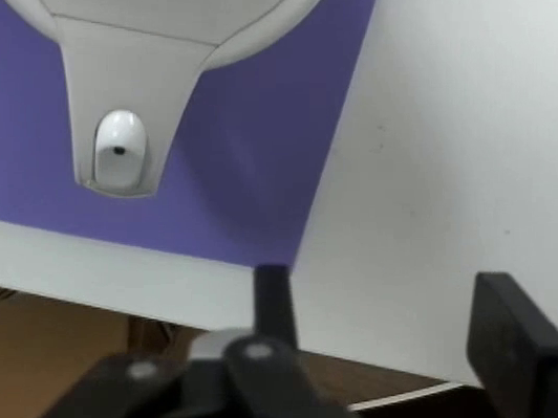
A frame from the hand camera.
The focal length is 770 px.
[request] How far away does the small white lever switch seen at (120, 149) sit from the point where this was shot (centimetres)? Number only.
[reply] 25.9
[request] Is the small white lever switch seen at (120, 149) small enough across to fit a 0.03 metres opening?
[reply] Yes
